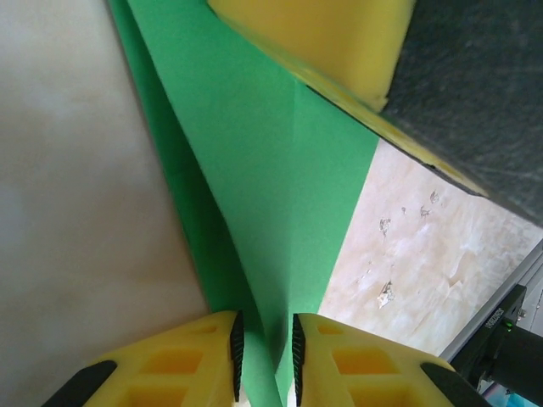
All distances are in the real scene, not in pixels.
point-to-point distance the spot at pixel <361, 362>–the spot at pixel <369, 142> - 7.3 cm
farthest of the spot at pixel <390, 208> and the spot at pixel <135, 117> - The spot at pixel <390, 208>
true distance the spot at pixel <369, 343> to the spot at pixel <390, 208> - 8.6 cm
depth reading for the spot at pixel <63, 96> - 5.8 cm
